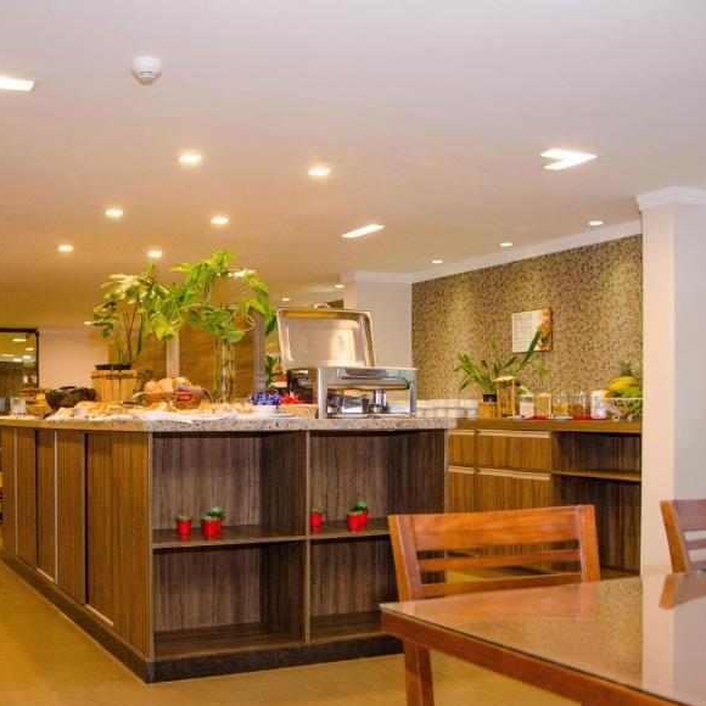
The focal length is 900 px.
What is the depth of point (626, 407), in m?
6.23
